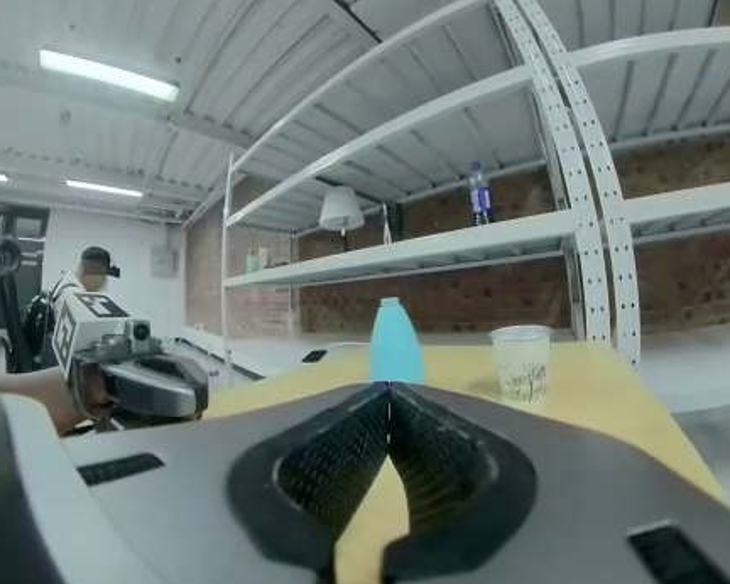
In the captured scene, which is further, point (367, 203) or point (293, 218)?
point (293, 218)

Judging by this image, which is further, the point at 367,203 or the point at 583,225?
the point at 367,203

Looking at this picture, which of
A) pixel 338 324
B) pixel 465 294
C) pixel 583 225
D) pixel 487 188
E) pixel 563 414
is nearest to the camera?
pixel 563 414

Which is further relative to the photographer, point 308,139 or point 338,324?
point 338,324

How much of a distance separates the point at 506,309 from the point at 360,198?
0.967 meters

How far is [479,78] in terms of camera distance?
0.870 meters

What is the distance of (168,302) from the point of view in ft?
15.786

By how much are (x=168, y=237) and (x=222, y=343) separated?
3249 mm

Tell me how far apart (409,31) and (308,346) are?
152.1cm

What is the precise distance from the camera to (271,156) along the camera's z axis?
1.514 meters

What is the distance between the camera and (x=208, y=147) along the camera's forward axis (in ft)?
9.071

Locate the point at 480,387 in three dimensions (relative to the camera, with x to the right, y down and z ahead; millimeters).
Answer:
(167, 145, 350)

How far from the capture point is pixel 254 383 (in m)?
0.474

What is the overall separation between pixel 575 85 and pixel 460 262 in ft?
2.966

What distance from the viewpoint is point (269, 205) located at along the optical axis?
4.403ft

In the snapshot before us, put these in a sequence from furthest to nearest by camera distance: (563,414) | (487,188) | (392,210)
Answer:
(392,210), (487,188), (563,414)

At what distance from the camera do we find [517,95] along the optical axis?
53.4cm

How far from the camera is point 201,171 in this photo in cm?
334.4

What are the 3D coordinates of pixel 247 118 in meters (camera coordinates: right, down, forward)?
(-1.352, -1.865, 2.340)

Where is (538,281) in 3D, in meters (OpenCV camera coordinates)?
(0.771, -0.031, 0.996)

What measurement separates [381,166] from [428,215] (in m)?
0.453

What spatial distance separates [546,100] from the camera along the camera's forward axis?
413 mm

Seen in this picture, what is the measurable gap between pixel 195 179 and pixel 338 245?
3.485 m
